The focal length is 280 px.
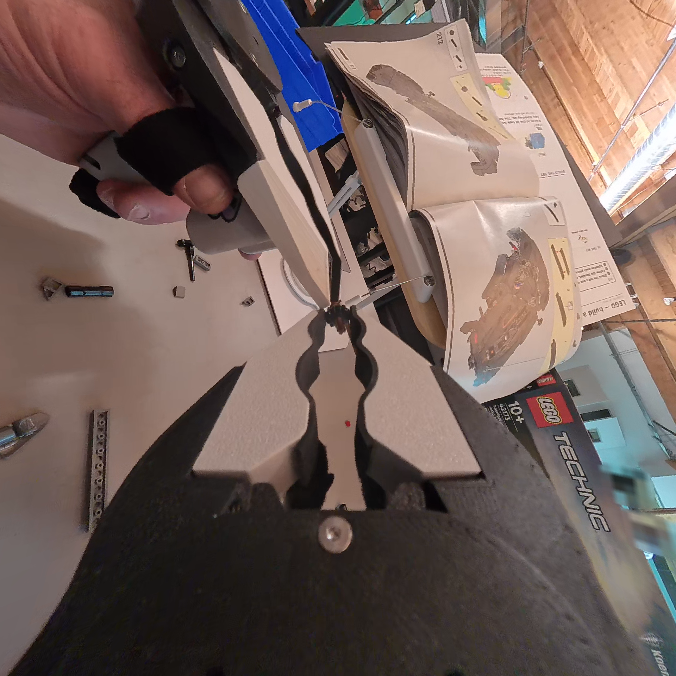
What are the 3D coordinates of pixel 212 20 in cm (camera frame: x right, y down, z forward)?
(-4.7, -11.8, 10.5)

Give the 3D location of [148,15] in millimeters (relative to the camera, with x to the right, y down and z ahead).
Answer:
(-60, -102, 90)

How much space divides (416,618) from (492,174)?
15.39 inches

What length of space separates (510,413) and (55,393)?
46.2 centimetres

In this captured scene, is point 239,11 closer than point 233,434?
No

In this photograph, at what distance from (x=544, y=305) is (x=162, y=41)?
14.33 inches

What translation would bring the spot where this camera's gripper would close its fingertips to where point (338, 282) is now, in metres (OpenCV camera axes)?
(0.000, -0.015, 0.001)

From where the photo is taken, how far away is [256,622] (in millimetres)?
40

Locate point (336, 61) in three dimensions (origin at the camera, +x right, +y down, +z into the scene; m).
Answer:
(-0.002, -0.315, 0.324)

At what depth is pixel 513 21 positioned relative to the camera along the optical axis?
16.118 feet

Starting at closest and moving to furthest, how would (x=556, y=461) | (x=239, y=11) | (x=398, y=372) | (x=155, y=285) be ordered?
1. (x=398, y=372)
2. (x=239, y=11)
3. (x=155, y=285)
4. (x=556, y=461)

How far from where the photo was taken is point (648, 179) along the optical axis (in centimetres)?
335.5

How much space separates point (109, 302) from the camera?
0.658 feet

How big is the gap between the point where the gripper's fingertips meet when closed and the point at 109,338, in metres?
0.16

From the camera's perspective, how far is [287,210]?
11.6 cm

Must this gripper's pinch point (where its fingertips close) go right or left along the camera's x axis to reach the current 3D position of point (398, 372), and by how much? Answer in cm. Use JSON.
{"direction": "right", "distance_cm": 1.9}

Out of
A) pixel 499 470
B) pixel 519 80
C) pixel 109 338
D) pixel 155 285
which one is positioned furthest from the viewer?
pixel 519 80

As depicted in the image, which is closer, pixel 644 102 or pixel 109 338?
pixel 109 338

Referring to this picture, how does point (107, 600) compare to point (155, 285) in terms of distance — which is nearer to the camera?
point (107, 600)

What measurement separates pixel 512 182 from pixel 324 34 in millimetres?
316

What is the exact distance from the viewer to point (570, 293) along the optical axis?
12.96 inches

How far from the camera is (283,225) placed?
117 mm

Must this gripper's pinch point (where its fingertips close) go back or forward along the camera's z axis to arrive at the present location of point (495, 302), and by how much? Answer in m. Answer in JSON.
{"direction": "forward", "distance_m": 0.134}

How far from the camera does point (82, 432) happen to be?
0.17 m

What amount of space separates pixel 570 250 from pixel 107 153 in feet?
1.41

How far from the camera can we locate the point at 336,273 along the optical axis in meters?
0.15

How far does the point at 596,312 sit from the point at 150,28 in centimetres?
46.3
